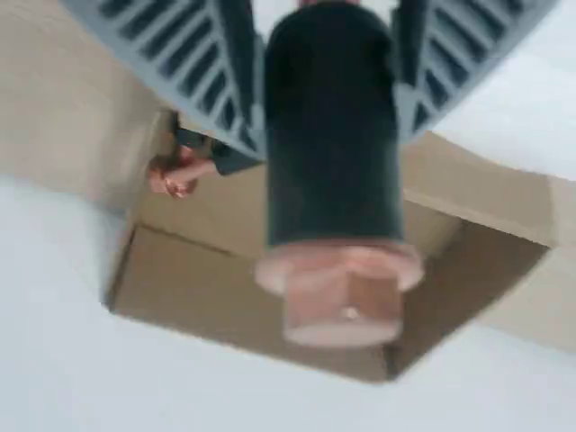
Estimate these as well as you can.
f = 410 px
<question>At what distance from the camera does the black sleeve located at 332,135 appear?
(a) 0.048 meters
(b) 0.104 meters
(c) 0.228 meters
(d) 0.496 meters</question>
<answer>(b) 0.104 meters</answer>
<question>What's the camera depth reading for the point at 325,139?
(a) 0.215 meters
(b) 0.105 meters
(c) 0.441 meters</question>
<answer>(b) 0.105 meters</answer>
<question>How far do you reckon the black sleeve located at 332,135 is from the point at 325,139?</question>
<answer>0.002 meters</answer>
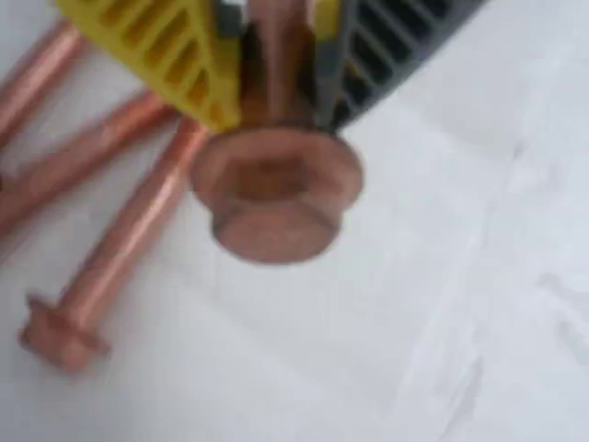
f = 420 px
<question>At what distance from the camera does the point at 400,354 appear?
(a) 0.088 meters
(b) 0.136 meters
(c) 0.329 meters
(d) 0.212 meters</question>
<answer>(d) 0.212 meters</answer>
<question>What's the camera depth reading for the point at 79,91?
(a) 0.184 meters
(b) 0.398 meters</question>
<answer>(a) 0.184 meters</answer>
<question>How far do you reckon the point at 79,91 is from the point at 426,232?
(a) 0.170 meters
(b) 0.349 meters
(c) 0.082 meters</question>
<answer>(a) 0.170 meters</answer>
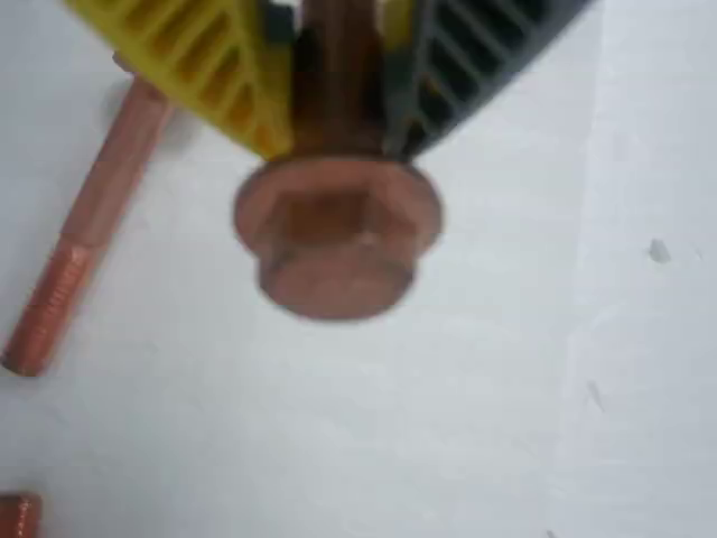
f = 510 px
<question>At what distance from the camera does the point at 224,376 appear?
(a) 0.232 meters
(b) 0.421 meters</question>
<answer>(a) 0.232 meters</answer>
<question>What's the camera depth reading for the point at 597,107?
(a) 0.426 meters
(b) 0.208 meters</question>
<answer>(b) 0.208 meters</answer>
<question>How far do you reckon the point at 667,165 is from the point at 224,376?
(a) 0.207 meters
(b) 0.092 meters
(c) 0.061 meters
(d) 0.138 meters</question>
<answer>(a) 0.207 meters</answer>
